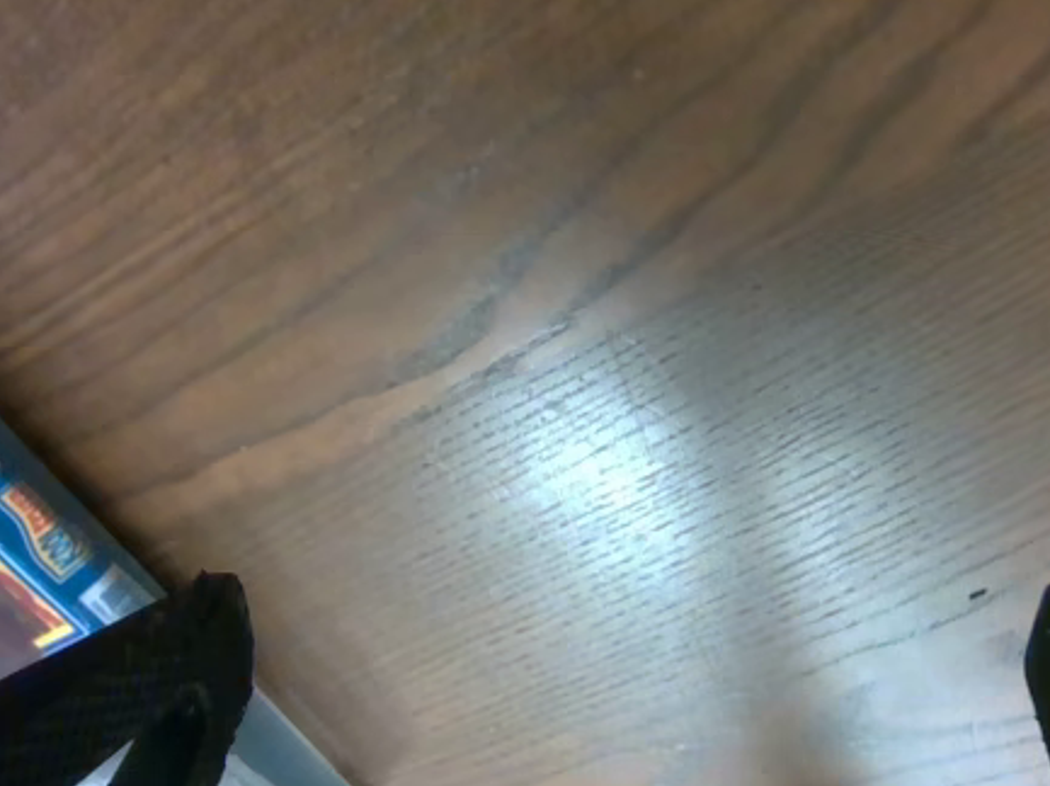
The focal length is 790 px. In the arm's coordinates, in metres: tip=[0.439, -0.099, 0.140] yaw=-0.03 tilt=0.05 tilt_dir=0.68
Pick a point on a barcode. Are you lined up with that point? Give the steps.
Barcode: at (115, 597)
Going straight down, the gripper lands at: (622, 275)
Error right in the image ~ -0.169 m
Error up in the image ~ -0.107 m
Image right, in the arm's axes = (cos(yaw), sin(yaw)) = (cos(-0.03), sin(-0.03)) = (1.000, -0.030)
Image up, in the arm's axes = (-sin(yaw), cos(yaw)) = (0.030, 1.000)
Move = error right * image right + error up * image up = -0.169 * (1.000, -0.030) + (-0.107) * (0.030, 1.000) = (-0.172, -0.102) m
New position = tip + move = (0.439, -0.099) + (-0.172, -0.102) = (0.267, -0.201) m
Length of the move = sqrt((-0.172)**2 + (-0.102)**2) = 0.200 m
Lined up (within 0.02 m)? 0.200 >= 0.02, so no
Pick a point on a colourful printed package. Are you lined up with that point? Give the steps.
Colourful printed package: at (1, 573)
Going straight down, the gripper lands at: (622, 275)
Error right in the image ~ -0.194 m
Error up in the image ~ -0.090 m
Image right, in the arm's axes = (cos(yaw), sin(yaw)) = (cos(-0.03), sin(-0.03)) = (1.000, -0.030)
Image up, in the arm's axes = (-sin(yaw), cos(yaw)) = (0.030, 1.000)
Move = error right * image right + error up * image up = -0.194 * (1.000, -0.030) + (-0.090) * (0.030, 1.000) = (-0.197, -0.084) m
New position = tip + move = (0.439, -0.099) + (-0.197, -0.084) = (0.242, -0.183) m
Length of the move = sqrt((-0.197)**2 + (-0.084)**2) = 0.214 m
Lined up (within 0.02 m)? 0.214 >= 0.02, so no
